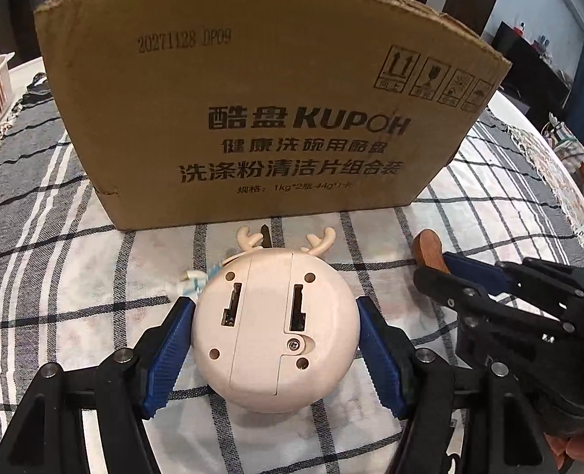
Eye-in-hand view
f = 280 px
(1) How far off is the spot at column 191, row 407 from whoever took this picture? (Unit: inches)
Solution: roughly 4.7 in
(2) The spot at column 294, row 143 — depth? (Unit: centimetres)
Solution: roughly 12.9 cm
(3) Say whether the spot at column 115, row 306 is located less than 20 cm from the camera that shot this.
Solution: yep
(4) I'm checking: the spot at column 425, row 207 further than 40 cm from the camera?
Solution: nope
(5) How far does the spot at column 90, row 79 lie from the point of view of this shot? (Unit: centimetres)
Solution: roughly 6.9 cm
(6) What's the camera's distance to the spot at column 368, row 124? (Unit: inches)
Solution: roughly 5.0 in
